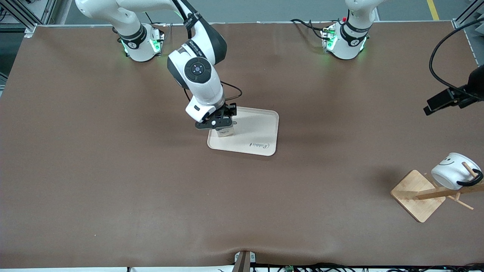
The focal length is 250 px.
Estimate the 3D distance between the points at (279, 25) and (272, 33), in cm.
7.0
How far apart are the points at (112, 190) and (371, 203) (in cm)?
108.2
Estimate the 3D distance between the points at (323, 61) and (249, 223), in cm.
87.0
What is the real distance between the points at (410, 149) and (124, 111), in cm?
131.8
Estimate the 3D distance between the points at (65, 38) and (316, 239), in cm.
159.6
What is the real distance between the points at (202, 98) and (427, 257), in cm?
101.7
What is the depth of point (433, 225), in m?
0.981
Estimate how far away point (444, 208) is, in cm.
99.9
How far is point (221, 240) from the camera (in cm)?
97.7
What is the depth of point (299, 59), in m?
1.276
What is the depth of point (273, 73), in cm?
124.0
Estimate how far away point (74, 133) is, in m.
1.153
